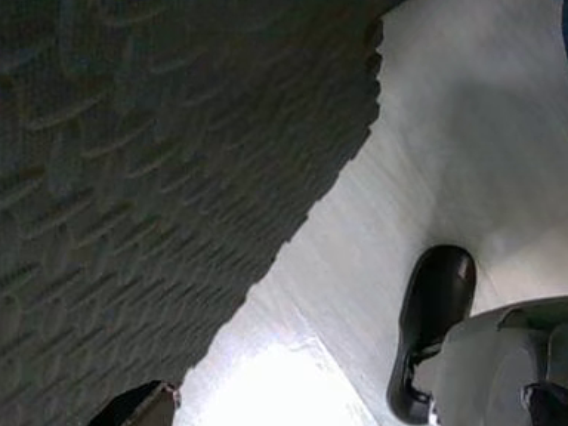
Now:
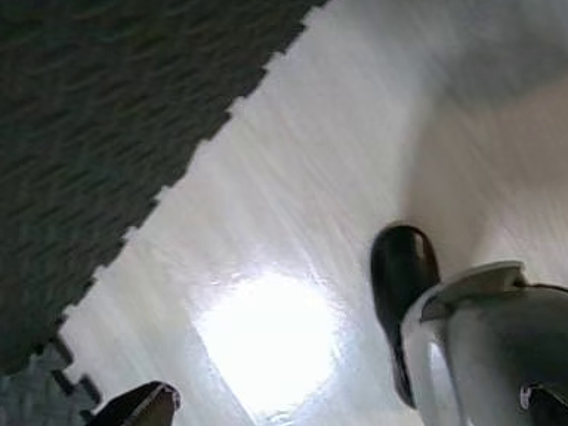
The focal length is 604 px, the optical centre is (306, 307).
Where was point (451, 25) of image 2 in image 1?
[444, 200]
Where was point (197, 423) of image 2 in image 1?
out of view
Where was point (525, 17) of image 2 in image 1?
[511, 187]
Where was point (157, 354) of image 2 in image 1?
out of view
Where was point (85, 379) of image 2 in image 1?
out of view
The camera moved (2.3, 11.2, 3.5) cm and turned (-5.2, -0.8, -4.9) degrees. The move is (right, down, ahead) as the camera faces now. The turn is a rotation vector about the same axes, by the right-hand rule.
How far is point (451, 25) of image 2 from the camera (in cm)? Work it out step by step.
Match in image 1: (444, 200)
Lens distortion: small
Without the rotation = (444, 200) rotated by (5.2, 0.8, 4.9) degrees = (467, 155)
Disparity in y = 155 − 25 = 130 px
Pixels from centre = 155 − 307 = -152 px
Depth = (focal length × move down − pixels from centre × move ahead) ÷ disparity = (604 × 11.2 − (-152) × 3.5) ÷ 130 = (6764.8 − (-532)) ÷ 130 = 7296.8 ÷ 130 = 56.1 cm
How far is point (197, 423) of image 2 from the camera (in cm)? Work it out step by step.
Match in image 1: out of view, so can't triangulate
Depth ≈ 67.8 cm
